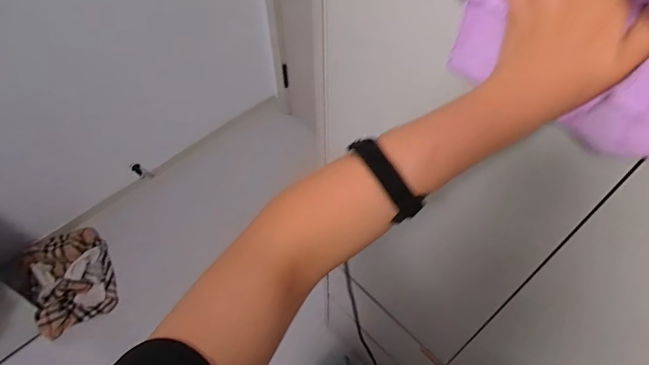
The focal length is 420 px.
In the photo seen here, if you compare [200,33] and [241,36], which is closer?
[200,33]

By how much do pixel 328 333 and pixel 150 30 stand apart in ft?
3.632

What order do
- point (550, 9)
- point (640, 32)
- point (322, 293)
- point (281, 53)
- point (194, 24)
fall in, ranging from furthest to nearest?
point (281, 53) > point (194, 24) > point (322, 293) > point (550, 9) > point (640, 32)

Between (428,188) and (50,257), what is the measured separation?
1.527m

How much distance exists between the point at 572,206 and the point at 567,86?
6.24 inches

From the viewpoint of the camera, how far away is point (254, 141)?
2.008 meters

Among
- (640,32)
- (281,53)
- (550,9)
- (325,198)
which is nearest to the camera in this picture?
(640,32)

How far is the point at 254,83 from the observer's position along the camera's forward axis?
1931 millimetres

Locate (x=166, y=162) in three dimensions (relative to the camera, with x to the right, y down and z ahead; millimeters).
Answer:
(-674, -86, 1796)

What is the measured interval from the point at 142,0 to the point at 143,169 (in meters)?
0.713

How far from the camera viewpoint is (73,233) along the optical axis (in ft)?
4.952

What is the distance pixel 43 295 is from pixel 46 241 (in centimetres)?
18.8

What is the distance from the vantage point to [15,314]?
1430 millimetres

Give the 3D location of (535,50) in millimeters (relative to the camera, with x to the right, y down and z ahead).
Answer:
(150, -93, 298)

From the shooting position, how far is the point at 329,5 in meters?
0.496

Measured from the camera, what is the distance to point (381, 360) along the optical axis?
4.221 feet

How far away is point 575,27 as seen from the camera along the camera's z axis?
0.896 ft

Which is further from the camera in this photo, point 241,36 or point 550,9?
point 241,36

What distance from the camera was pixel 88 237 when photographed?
1.491 m

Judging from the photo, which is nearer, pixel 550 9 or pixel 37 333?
pixel 550 9

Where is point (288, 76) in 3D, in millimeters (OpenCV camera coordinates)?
(-153, -454, 1809)

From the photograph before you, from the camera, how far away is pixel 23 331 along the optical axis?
4.506ft

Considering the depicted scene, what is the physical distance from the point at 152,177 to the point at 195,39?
0.594 m
